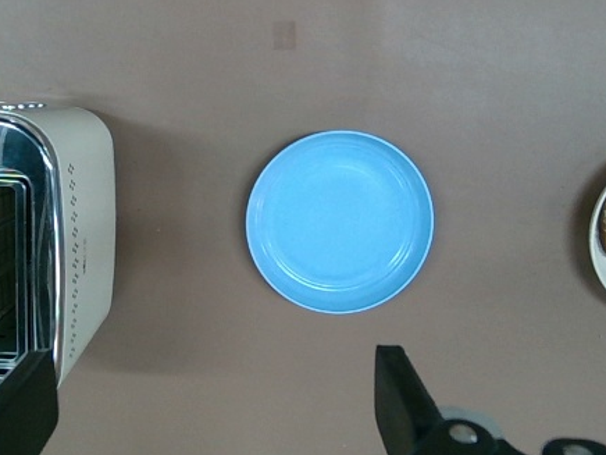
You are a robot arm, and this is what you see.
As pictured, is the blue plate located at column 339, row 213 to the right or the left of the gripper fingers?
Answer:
right
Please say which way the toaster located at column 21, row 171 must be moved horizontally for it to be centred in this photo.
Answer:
right
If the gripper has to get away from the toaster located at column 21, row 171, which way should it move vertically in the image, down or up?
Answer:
down
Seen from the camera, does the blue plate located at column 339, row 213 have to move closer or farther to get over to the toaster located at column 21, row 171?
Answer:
closer
